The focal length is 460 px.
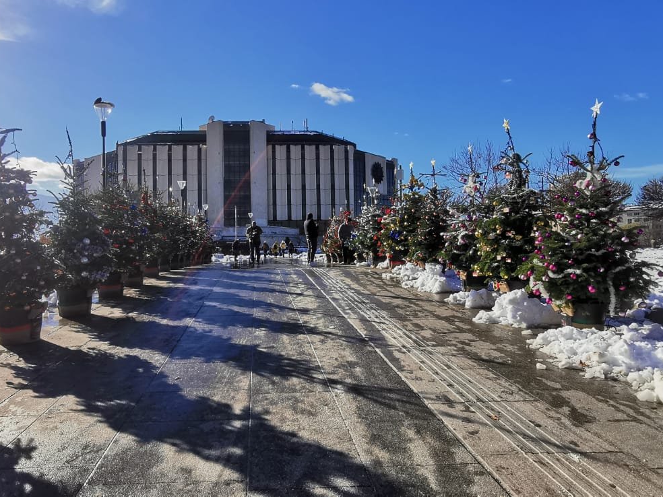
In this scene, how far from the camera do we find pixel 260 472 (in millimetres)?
2666

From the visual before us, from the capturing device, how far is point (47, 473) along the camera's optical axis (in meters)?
2.55

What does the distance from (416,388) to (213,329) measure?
3438 millimetres

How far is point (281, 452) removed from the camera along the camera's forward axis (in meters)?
2.93

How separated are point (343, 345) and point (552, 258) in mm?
2875

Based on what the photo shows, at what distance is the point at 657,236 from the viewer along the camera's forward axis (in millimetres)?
61392

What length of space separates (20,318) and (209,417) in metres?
3.64

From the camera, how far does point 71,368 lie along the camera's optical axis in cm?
458

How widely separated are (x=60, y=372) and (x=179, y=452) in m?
2.40

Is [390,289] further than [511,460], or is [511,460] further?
[390,289]

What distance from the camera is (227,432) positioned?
3.19 metres

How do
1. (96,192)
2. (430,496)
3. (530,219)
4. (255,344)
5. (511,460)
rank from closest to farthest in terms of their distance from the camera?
(430,496) < (511,460) < (255,344) < (530,219) < (96,192)

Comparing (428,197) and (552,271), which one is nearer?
(552,271)

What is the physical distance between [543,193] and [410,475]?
22.4 feet

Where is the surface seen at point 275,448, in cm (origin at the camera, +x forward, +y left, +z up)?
(297, 38, -131)

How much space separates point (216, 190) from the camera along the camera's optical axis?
71.1 meters

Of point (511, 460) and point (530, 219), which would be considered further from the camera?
point (530, 219)

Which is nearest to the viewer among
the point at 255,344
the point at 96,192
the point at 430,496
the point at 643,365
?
the point at 430,496

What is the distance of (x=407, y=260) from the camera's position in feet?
44.0

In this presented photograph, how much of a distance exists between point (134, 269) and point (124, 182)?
147 inches

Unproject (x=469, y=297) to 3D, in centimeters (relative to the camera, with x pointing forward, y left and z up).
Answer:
(842, -237, -86)

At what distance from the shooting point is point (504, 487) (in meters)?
2.67

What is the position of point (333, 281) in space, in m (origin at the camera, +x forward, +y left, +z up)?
(13.37, -0.01, -0.95)
